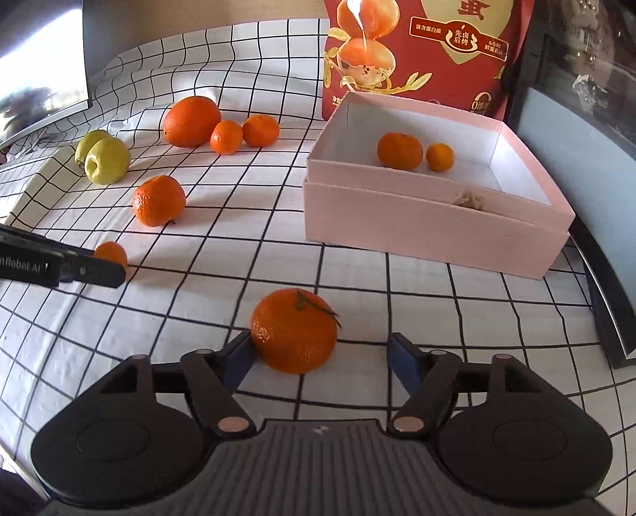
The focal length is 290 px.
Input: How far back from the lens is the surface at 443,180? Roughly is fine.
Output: Around 7 inches.
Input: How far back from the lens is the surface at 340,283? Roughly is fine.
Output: Around 8 inches.
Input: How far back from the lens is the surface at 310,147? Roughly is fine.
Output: Around 13 inches.
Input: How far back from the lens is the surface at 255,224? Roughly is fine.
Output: Around 9 inches.
